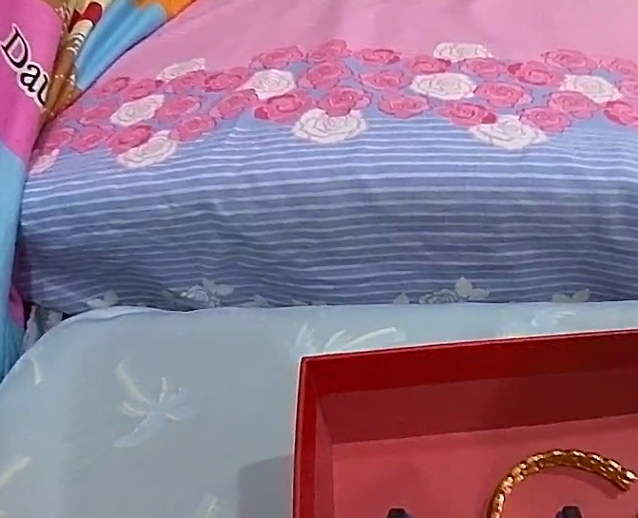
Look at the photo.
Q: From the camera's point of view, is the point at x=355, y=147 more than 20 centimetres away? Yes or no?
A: Yes
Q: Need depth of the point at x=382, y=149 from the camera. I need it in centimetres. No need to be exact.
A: About 28 centimetres
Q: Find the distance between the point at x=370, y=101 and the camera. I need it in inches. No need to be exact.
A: About 13 inches
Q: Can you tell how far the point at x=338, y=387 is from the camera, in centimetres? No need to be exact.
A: About 18 centimetres
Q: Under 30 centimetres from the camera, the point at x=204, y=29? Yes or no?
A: No
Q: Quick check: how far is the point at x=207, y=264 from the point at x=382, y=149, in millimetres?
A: About 107 millimetres
